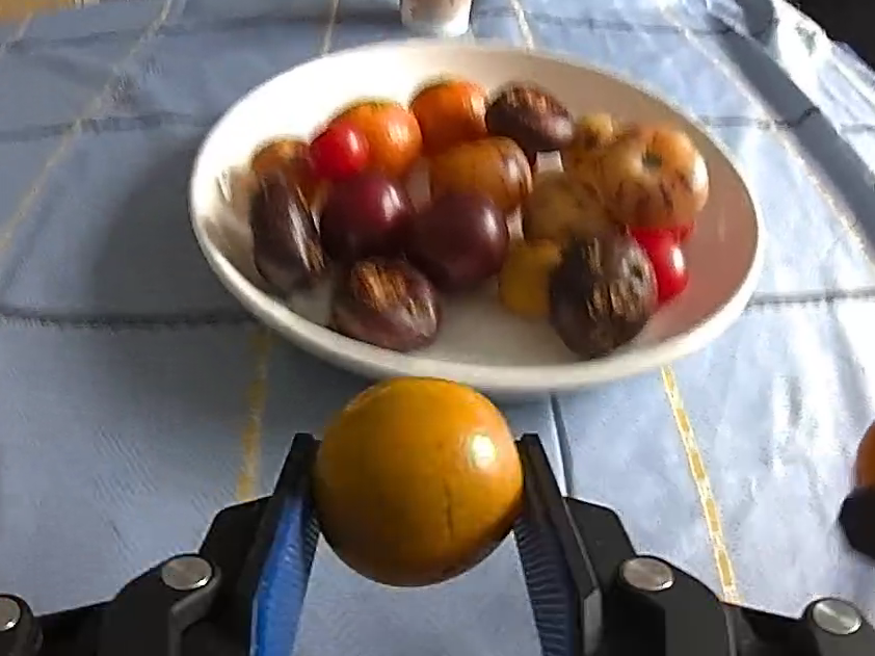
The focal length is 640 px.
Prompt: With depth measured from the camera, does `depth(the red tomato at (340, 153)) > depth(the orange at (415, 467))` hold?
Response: Yes.

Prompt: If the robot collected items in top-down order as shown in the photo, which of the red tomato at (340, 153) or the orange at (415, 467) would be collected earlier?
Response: The red tomato.

